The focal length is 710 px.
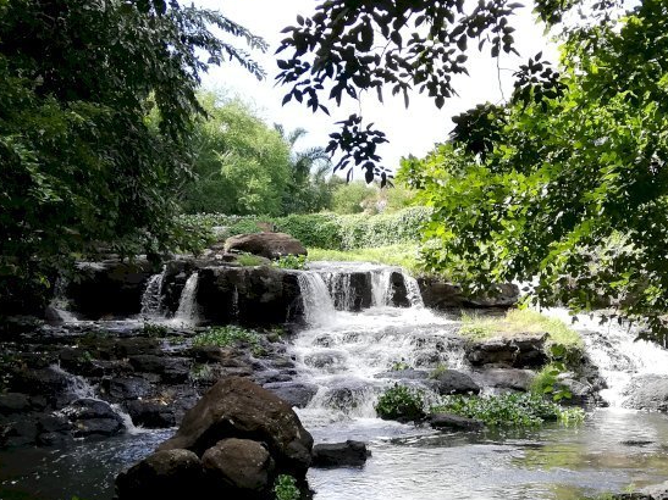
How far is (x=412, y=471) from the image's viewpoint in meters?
10.8

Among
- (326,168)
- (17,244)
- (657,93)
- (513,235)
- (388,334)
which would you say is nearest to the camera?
(657,93)

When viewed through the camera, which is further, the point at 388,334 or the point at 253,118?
the point at 253,118

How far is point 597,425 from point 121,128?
10731 mm

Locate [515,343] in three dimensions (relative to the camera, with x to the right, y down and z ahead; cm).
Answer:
(500, 256, 1888)

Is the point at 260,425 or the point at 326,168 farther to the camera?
the point at 326,168

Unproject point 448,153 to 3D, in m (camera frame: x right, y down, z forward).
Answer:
(1.03, -0.85, 6.35)

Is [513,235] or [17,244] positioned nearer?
[513,235]

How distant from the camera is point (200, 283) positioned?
74.3 ft

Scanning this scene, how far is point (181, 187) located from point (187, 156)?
26.8 inches

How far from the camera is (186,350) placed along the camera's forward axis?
57.9 ft

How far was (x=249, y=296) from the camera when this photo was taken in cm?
2251

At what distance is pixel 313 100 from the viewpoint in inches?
147

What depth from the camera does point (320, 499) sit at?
9.18m

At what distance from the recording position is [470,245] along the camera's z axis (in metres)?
6.40

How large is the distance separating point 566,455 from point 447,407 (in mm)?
4000

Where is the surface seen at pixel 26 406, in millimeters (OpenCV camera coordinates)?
(-5568, 2923, 13664)

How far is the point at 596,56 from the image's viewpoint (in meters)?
6.00

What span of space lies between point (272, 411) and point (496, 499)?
3403mm

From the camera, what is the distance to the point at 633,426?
45.9ft

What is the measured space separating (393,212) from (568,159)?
115 ft

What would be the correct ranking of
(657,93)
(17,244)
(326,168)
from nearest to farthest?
(657,93)
(17,244)
(326,168)

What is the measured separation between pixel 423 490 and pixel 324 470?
1933mm
